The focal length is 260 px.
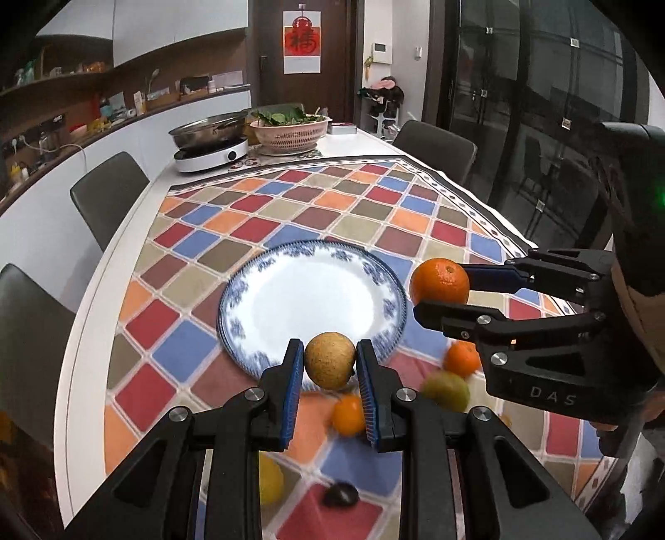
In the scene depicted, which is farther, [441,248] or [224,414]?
[441,248]

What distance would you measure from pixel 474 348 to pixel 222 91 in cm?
207.3

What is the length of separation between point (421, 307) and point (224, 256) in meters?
0.320

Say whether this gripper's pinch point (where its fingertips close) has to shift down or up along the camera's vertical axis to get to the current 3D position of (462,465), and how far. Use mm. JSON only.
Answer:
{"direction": "down", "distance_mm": 20}

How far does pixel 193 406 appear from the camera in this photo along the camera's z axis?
209 millimetres

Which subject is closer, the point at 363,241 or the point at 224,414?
the point at 224,414

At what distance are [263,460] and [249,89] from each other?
2.040m

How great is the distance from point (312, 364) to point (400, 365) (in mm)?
169

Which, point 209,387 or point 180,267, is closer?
point 209,387

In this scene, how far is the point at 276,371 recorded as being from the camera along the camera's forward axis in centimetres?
9.2

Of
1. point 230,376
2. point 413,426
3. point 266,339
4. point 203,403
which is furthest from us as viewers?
point 266,339

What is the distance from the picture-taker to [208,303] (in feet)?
0.999

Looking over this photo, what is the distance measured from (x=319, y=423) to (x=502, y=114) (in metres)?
1.770

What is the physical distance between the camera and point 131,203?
666mm

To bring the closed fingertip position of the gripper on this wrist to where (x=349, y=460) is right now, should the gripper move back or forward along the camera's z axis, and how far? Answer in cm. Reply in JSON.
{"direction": "forward", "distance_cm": 5.1}

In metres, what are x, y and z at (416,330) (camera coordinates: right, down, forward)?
(0.100, 0.055, 0.278)

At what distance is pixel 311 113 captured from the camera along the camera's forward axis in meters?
2.010

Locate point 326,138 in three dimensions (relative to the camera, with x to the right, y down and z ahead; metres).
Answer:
(-0.011, -0.574, 0.905)

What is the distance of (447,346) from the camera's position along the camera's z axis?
0.262 meters

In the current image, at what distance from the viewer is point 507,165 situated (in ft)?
3.714

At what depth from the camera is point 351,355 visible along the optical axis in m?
0.111

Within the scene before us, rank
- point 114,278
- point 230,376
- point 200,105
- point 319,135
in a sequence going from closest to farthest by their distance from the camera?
point 230,376, point 114,278, point 319,135, point 200,105

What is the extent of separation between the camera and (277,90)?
5.788 ft

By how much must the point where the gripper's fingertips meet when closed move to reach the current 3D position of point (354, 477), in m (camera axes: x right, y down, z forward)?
(0.021, 0.130, 0.038)

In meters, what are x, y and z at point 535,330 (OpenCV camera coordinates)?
(0.088, 0.020, 0.082)

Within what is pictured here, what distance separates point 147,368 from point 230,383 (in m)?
0.113

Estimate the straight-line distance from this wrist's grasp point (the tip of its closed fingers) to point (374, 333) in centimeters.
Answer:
14.6
